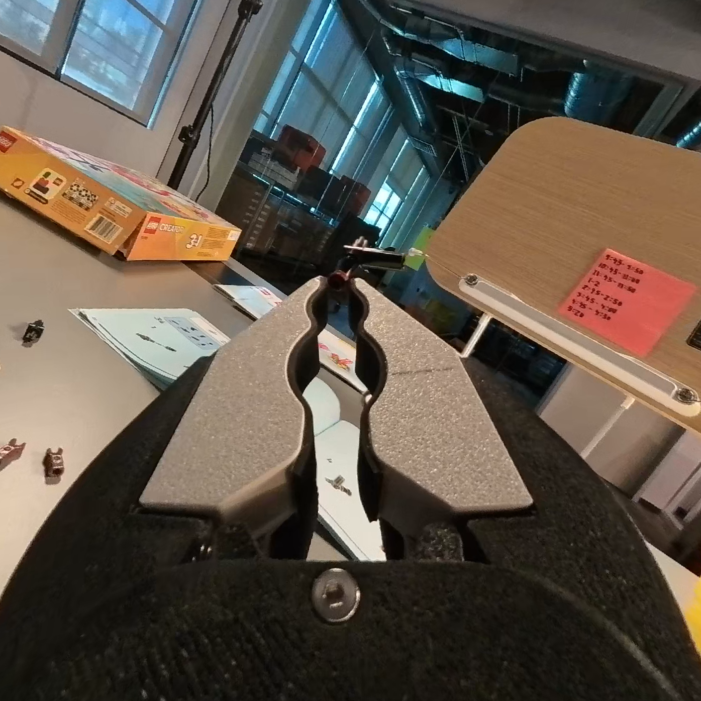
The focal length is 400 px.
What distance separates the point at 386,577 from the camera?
5.5 cm

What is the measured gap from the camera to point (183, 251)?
51.9 centimetres

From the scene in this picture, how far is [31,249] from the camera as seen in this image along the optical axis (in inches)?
13.36

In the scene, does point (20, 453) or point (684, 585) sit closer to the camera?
point (20, 453)

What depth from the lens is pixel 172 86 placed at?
9.797 ft

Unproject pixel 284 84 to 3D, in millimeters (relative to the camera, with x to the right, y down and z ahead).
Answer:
(-711, -2825, 3966)

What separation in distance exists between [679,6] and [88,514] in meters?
3.363

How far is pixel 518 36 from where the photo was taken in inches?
97.10

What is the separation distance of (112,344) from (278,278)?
3984 mm

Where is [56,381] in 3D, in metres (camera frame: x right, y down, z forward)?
(-0.165, 0.016, 0.222)

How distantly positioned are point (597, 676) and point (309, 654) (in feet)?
0.103

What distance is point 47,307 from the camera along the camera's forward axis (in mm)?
277

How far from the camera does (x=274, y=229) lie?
415.4 cm

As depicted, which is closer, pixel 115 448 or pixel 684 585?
pixel 115 448

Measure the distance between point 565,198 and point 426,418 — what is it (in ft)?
1.384

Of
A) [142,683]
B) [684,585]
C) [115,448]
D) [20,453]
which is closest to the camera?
[142,683]

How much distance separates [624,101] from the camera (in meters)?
3.324

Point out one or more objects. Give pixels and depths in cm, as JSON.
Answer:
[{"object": "open instruction booklet", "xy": [151, 335], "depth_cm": 31.9}, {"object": "grey tabletop", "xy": [17, 408], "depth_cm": 19.4}, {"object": "orange cardboard box", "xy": [104, 206], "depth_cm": 40.2}]
